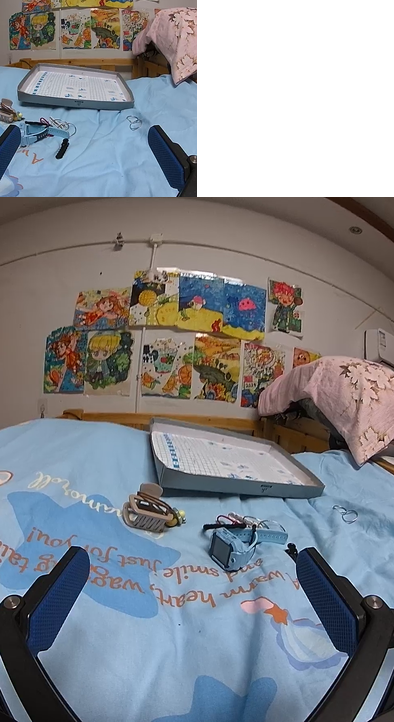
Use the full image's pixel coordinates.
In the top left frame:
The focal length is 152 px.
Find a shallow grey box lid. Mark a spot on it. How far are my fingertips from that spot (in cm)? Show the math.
Where the fingertips would meet: at (84, 124), depth ≈ 12.9 cm
Shallow grey box lid: at (76, 103), depth ≈ 41.9 cm
Ahead = object depth - fingertip depth = 41.9 - 12.9 = 29.0 cm
Right of the fingertips ≈ -2.0 cm
Down from the fingertips ≈ 2.0 cm
Distance = √(ahead² + right² + down²) = √(29.0² + (-2.0)² + 2.0²) = 29.1 cm
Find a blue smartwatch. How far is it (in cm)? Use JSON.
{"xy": [35, 134], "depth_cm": 29.0}
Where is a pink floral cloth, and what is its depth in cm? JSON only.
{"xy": [195, 37], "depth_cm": 47.5}
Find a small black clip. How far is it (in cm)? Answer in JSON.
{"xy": [63, 148], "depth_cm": 26.7}
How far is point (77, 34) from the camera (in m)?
1.301
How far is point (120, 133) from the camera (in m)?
0.306
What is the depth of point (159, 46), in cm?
66.3
